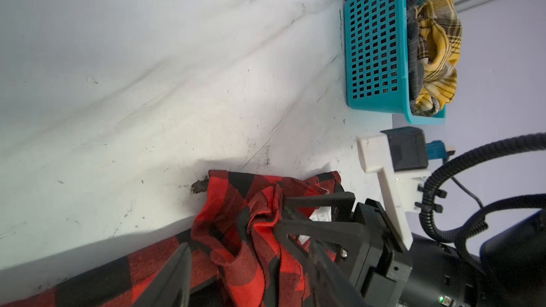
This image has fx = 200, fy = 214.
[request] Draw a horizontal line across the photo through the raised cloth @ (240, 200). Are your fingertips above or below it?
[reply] below
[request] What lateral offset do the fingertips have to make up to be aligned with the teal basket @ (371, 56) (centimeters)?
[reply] right 20.5 cm
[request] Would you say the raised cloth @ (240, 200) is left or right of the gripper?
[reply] left
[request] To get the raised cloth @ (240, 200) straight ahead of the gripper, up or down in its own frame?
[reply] down
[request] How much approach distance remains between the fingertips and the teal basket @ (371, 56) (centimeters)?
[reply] 30.2 cm
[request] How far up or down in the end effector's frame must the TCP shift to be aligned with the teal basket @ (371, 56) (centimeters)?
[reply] up 5.3 cm
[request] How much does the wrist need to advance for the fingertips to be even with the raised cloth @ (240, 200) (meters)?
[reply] 0.100 m
